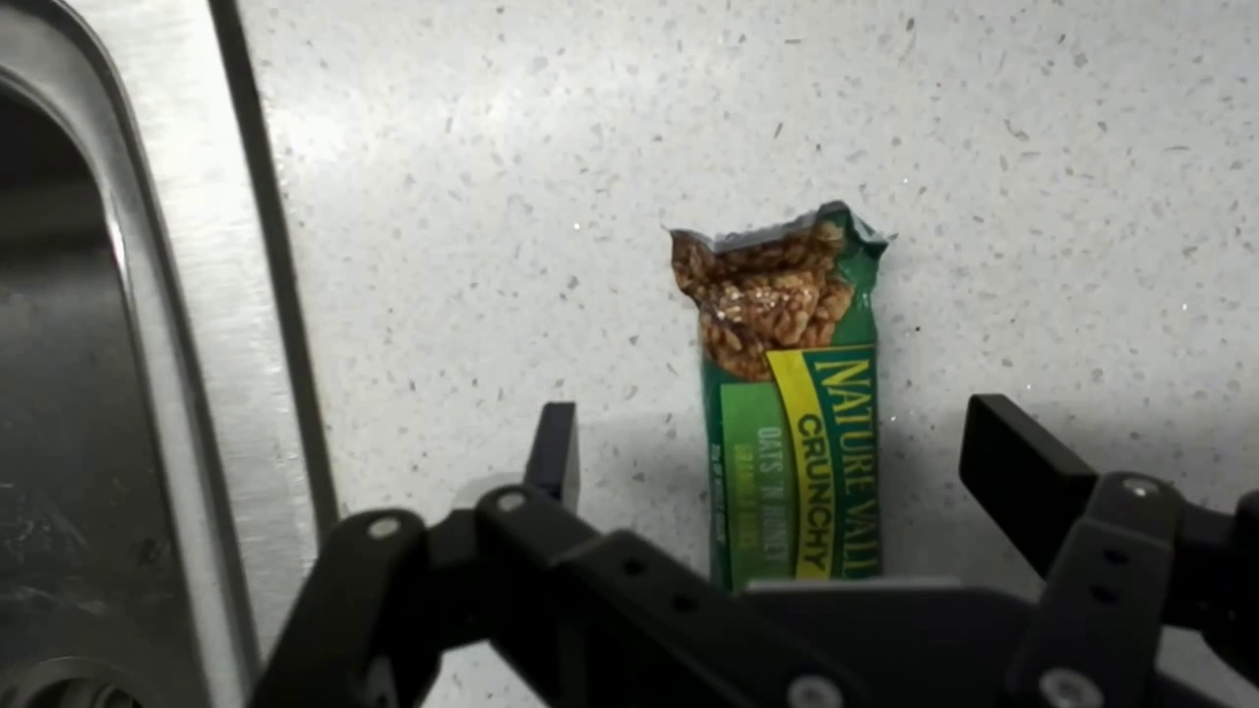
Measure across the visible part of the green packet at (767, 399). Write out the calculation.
Physical size: about 3.9 cm
Edge pixels: (704, 408), (876, 386)
Apparent size = sqrt((876 - 704)^2 + (408 - 386)^2) = 173 px
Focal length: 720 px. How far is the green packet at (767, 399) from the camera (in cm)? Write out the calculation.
Distance = focal length * physical size / apparent size = 720 * 3.9 / 173 = 16.2 cm
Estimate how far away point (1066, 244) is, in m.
0.179
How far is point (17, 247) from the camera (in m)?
0.317
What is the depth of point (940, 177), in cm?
18.0
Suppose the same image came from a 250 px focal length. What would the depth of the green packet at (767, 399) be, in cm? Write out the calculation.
Distance = focal length * physical size / apparent size = 250 * 3.9 / 173 = 5.6 cm
